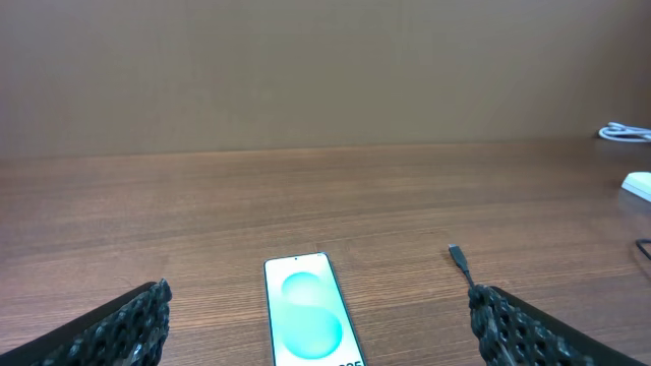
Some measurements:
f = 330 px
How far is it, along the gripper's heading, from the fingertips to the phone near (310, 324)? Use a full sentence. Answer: Counting only the direction the gripper points, the phone near (310, 324) is ahead of the jaw tips by 129 millimeters.
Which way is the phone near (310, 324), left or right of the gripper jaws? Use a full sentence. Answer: Relative to the end effector, the phone near (310, 324) falls on the left.
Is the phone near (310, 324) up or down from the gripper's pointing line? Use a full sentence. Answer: In the gripper frame, pointing straight at the phone near (310, 324) requires the gripper to move down.
